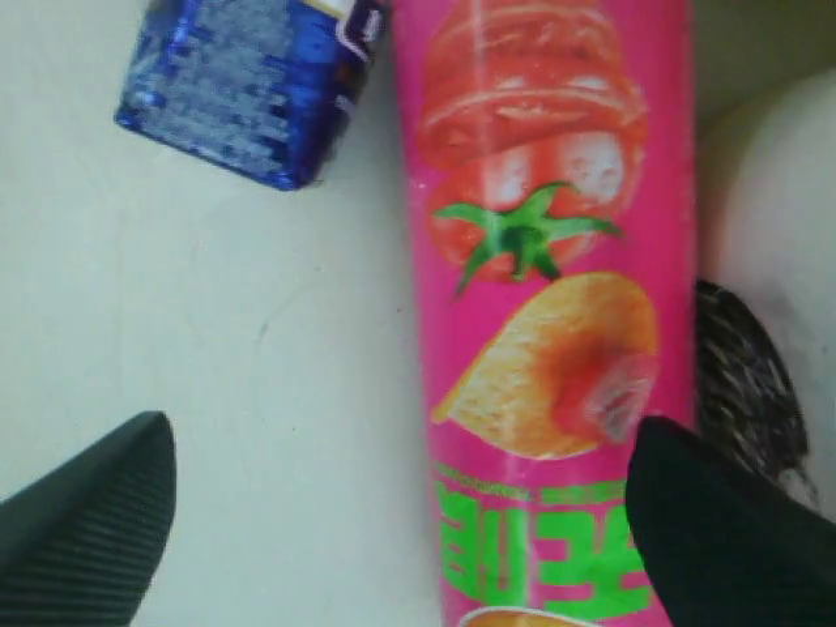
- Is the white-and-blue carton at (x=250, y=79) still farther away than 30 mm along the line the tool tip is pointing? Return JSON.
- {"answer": true}
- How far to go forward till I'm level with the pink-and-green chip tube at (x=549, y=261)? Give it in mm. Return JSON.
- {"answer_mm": 23}
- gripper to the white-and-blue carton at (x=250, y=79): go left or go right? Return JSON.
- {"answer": "left"}
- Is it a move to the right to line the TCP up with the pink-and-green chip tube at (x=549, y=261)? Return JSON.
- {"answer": true}
